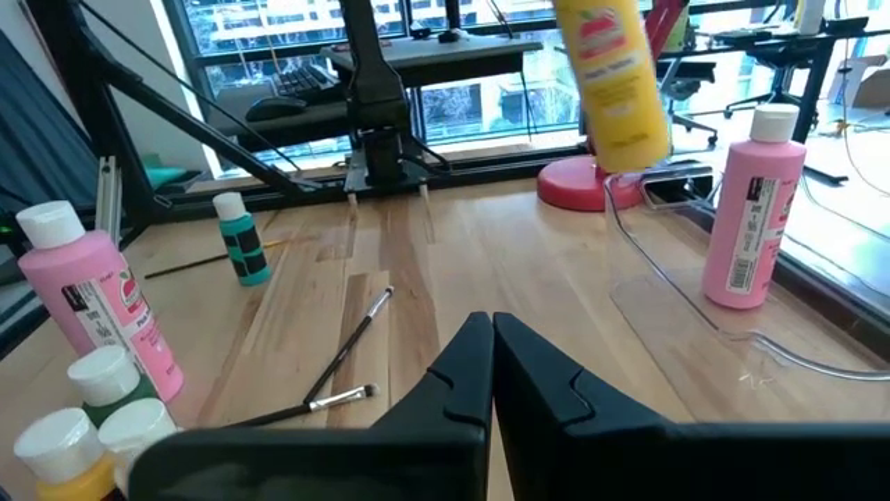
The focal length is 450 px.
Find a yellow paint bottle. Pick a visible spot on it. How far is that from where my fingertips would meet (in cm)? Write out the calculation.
Where the fingertips would meet: pixel (497, 328), depth ~ 10.9 cm
Yellow paint bottle: pixel (611, 77), depth ~ 28.3 cm
Forward = object depth - fingertip depth = 28.3 - 10.9 = 17.4 cm
Right of the fingertips ~ 8.9 cm
Down from the fingertips ~ -12.8 cm
Straight-line distance = sqrt(forward**2 + right**2 + down**2) = sqrt(17.4**2 + 8.9**2 + (-12.8)**2) = 23.4 cm
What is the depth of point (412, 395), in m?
0.064
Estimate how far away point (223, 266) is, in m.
0.538
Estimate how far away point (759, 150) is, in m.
0.329
